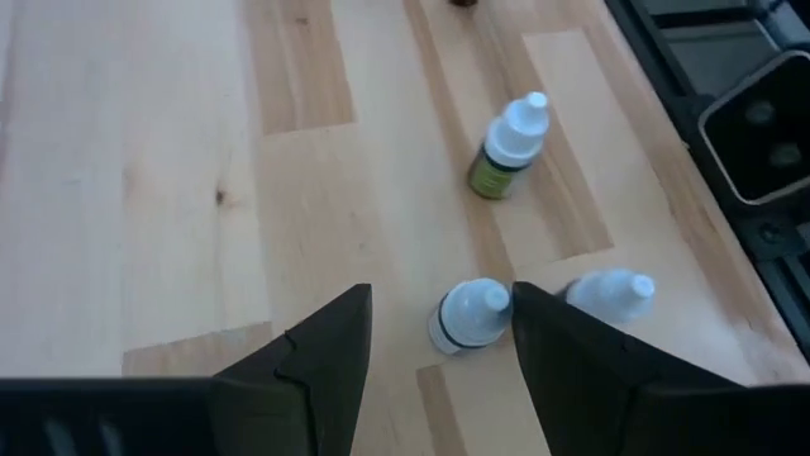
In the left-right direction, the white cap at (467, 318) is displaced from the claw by six millimetres to the right.
